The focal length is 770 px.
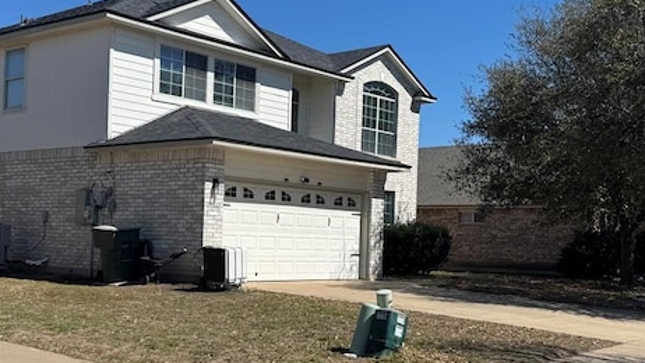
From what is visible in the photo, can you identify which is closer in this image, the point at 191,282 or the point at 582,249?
the point at 191,282

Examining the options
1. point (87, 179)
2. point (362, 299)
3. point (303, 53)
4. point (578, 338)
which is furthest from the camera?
point (303, 53)

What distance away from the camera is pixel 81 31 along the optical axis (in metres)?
18.8

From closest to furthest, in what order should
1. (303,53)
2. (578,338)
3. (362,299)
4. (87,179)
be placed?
(578,338)
(362,299)
(87,179)
(303,53)

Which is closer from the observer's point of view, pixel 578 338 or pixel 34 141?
pixel 578 338

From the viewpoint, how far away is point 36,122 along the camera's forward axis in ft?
65.5

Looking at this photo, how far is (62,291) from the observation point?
15.0 meters

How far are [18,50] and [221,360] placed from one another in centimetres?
1487

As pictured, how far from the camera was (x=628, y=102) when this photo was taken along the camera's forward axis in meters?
16.2

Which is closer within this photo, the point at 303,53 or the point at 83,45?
the point at 83,45

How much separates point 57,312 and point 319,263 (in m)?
8.34

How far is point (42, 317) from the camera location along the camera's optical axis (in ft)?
37.1

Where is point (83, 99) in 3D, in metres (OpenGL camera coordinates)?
(-5.76, 1.96, -18.71)

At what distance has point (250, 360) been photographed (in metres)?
8.52

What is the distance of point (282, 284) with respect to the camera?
1775 cm

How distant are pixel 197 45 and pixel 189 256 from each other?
6.07 meters

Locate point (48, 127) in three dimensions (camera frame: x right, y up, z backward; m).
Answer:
(-6.93, 1.36, -19.63)

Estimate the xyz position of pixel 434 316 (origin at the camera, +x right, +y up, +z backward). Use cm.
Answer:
(191, -229, -1313)

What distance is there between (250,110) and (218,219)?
5560 mm

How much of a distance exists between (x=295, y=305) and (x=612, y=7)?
9717 millimetres

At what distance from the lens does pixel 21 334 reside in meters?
9.91

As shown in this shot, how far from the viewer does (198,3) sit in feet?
66.3

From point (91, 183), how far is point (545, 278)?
15503mm
